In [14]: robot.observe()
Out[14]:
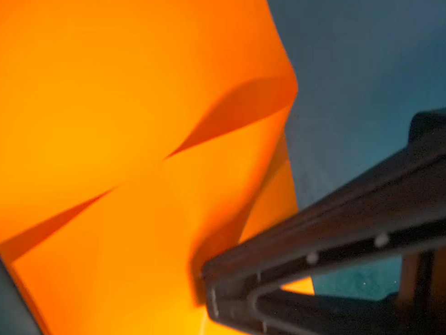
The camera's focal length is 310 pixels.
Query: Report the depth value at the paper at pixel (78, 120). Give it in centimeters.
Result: About 6.4 centimeters.
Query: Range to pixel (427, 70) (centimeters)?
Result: About 22.3 centimeters.
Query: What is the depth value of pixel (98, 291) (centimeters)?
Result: About 6.8 centimeters.
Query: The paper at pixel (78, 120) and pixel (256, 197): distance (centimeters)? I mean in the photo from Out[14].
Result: About 6.4 centimeters.
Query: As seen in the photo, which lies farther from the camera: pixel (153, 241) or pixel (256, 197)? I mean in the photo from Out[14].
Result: Pixel (256, 197).
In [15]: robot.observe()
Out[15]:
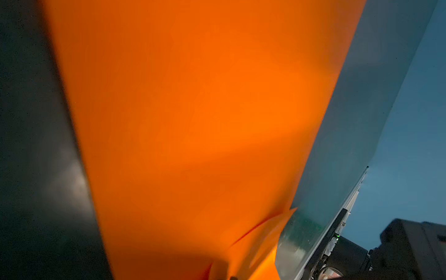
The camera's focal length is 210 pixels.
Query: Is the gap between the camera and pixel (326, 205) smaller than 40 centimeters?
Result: Yes.
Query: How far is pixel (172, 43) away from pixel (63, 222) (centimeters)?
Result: About 3.6 centimeters.
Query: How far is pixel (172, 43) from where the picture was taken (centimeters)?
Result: About 4.0 centimeters.
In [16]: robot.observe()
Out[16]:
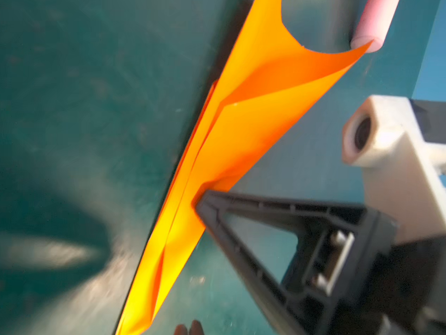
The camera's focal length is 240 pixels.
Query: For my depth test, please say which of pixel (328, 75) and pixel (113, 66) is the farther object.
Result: Pixel (328, 75).
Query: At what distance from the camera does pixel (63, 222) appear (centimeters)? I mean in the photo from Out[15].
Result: About 3.6 centimeters.
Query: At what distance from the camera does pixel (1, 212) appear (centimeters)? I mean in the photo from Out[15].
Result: About 2.9 centimeters.
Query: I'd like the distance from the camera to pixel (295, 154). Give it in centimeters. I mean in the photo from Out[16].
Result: About 21.3 centimeters.
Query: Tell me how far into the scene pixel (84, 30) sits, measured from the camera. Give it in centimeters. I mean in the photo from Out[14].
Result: About 6.5 centimeters.
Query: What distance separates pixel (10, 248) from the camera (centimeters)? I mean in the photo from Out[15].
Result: About 3.1 centimeters.
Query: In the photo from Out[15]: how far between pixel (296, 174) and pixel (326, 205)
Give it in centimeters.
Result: About 16.5 centimeters.
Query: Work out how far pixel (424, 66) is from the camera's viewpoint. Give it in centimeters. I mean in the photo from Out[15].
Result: About 42.8 centimeters.
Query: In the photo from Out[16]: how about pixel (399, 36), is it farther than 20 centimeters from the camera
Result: Yes.
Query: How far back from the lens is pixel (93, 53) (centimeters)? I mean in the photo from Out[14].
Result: About 6.6 centimeters.
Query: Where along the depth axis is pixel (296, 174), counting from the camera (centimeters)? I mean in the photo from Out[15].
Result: About 11.8 centimeters.
